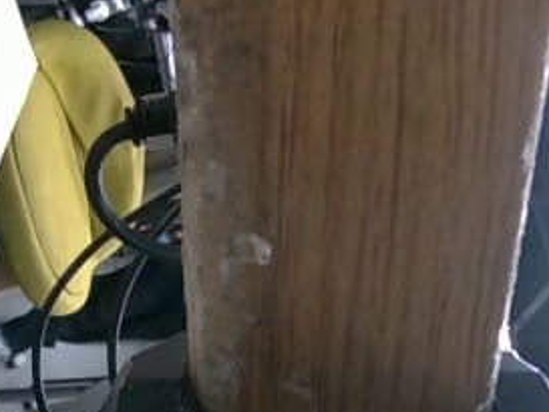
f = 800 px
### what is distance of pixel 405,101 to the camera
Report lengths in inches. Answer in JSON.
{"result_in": 2.5}

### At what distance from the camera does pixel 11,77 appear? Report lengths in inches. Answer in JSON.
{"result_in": 22.9}

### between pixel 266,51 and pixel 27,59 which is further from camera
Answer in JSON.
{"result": "pixel 27,59"}

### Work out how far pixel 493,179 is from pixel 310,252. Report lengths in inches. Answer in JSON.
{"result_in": 0.6}

